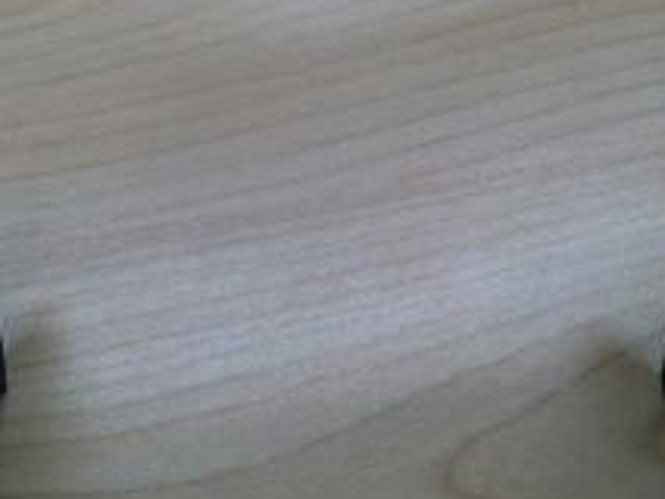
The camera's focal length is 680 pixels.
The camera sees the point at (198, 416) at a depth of 94 mm.
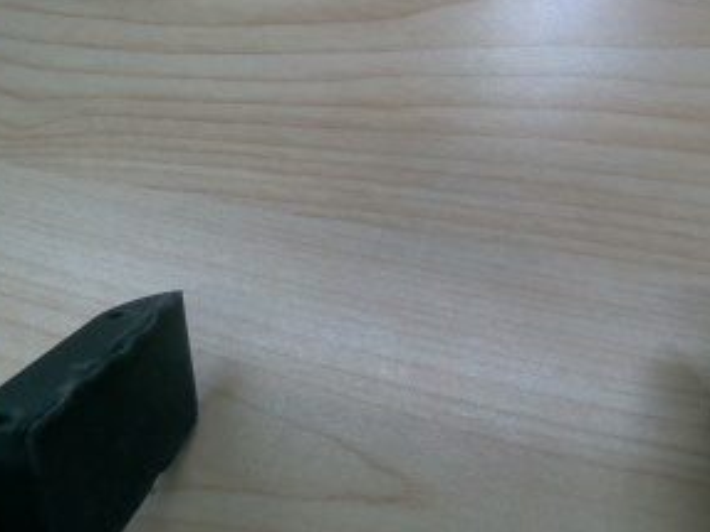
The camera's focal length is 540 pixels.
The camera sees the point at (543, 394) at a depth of 95 mm.
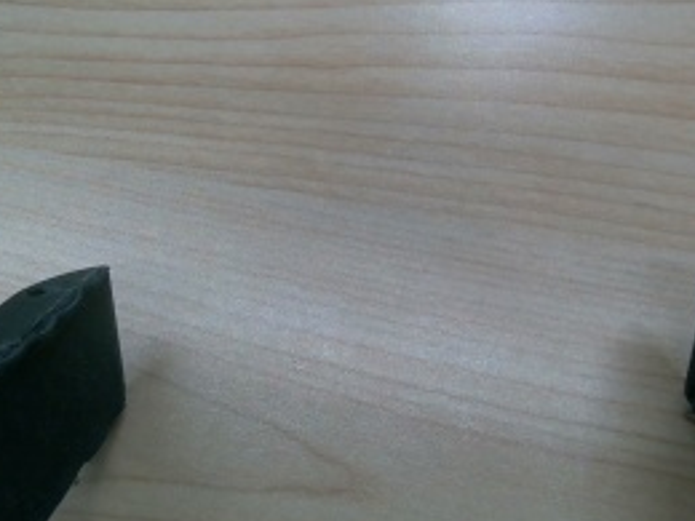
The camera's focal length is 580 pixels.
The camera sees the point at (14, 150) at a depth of 121 mm.
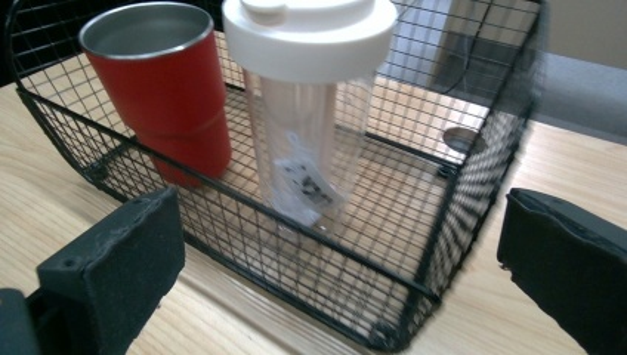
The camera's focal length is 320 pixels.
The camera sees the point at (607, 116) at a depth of 1155 mm.
